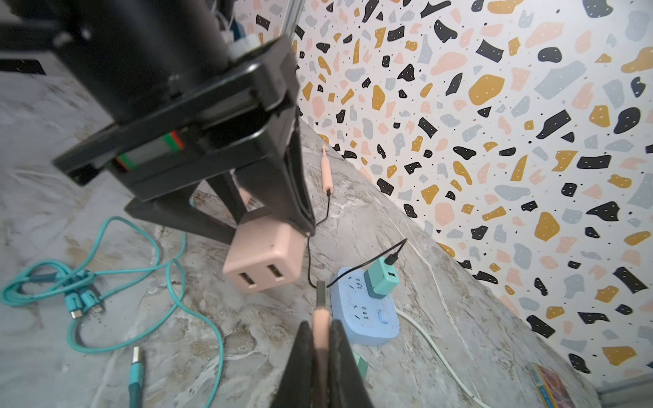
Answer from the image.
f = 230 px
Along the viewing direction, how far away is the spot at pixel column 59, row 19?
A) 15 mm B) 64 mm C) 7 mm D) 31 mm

B) 64 mm

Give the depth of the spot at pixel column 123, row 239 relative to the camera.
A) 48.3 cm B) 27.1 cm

B) 27.1 cm

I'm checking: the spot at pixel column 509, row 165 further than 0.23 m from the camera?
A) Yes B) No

A) Yes

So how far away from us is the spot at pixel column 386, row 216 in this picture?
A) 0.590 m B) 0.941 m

A) 0.590 m

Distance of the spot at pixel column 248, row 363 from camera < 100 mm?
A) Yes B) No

B) No

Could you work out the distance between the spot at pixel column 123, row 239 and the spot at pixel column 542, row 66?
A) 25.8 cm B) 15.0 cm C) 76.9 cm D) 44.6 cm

C) 76.9 cm

